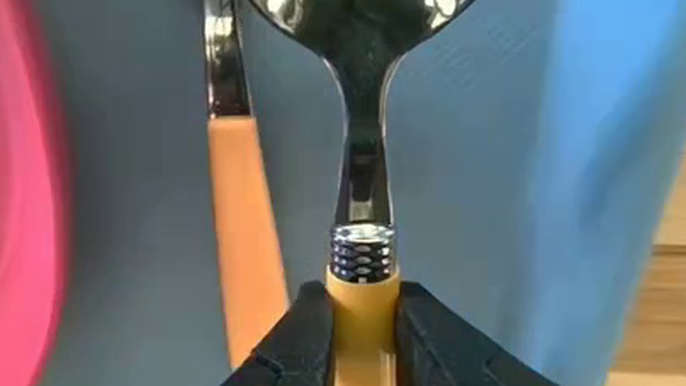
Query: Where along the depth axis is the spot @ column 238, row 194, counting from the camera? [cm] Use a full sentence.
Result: From the look of it, the spot @ column 238, row 194 is 12.3 centimeters from the camera.
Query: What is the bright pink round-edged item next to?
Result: an orange-handled utensil
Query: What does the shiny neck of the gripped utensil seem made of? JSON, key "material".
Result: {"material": "metal"}
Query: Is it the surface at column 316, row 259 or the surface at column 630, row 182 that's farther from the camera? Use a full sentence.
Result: Between the surface at column 630, row 182 and the surface at column 316, row 259, the one that lies farther from the camera is the surface at column 316, row 259.
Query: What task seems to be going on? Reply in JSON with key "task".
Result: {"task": "picking up or placing cutlery"}
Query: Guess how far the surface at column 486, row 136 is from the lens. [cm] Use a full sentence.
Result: The depth at the surface at column 486, row 136 is 12.6 centimeters.
